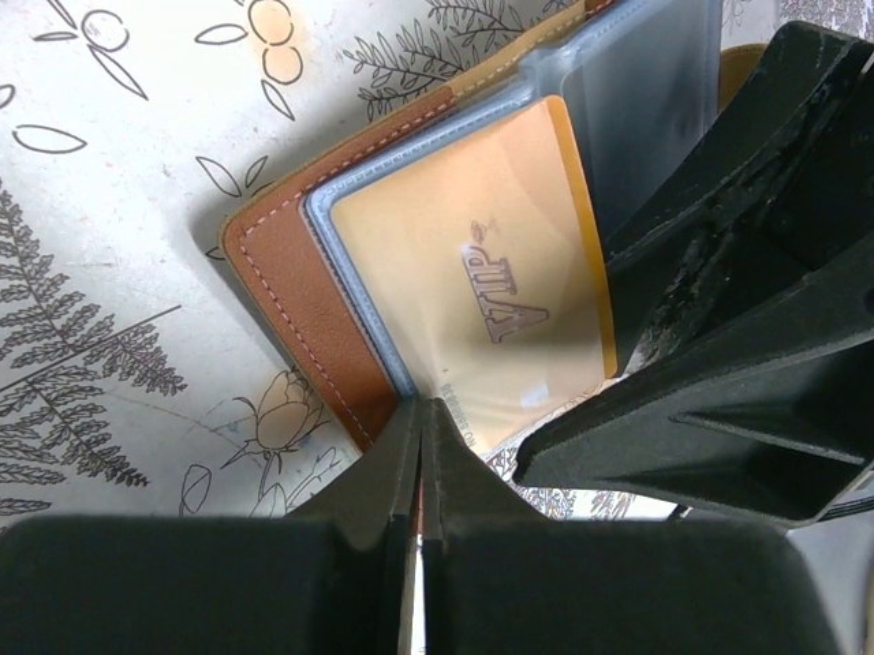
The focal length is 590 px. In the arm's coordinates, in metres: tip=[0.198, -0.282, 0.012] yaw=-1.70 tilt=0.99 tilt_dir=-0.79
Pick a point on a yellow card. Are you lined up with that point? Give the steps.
Yellow card: pixel (466, 231)
Going straight down, the gripper lands at: (423, 407)
Error right in the picture ≈ -0.003 m
Error up in the picture ≈ 0.044 m
Picture right, in the arm's axes = (cos(yaw), sin(yaw)) = (cos(-1.70), sin(-1.70)) = (-0.129, -0.992)
Picture up, in the arm's axes = (-sin(yaw), cos(yaw)) = (0.992, -0.129)
Move = error right × picture right + error up × picture up = -0.003 × (-0.129, -0.992) + 0.044 × (0.992, -0.129) = (0.044, -0.003) m
Goal = tip + move = (0.198, -0.282) + (0.044, -0.003) = (0.242, -0.285) m
Length of the move = √(0.044² + (-0.003)²) = 0.044 m
Lined up (within 0.02 m)? 0.044 ≥ 0.02, so no
